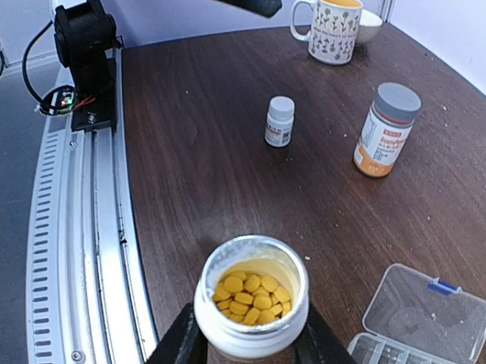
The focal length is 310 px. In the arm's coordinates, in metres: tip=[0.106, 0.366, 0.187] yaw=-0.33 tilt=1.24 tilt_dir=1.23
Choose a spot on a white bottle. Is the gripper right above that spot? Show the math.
White bottle: at (251, 303)
Going straight down, the gripper lands at: (248, 315)
Gap right in the picture: about 0.000 m
Gap up in the picture: about -0.006 m, ignoring height (the point only appears above the landing spot because of the viewpoint)
Picture right, in the arm's axes = (cos(yaw), sin(yaw)) = (cos(-0.33), sin(-0.33)) = (0.946, -0.324)
Picture up, in the arm's axes = (-sin(yaw), cos(yaw)) = (0.324, 0.946)
Move = gap right * picture right + gap up * picture up = 0.000 * (0.946, -0.324) + (-0.006) * (0.324, 0.946) = (-0.002, -0.006) m
Goal = tip + move = (0.106, 0.366) + (-0.002, -0.006) = (0.104, 0.360) m
Length of the move = sqrt((-0.002)^2 + (-0.006)^2) = 0.006 m
Lined up (within 0.02 m)? 0.006 < 0.02, so yes
